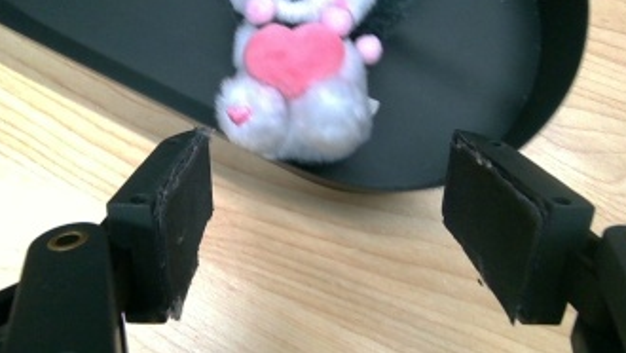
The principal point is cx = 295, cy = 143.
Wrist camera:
Query: Tell me the coordinates of the pink heart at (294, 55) in the camera's frame of reference, where the axes are x right, y down, z forward, in cm.
Result: (0.0, -2.9, 13.6)
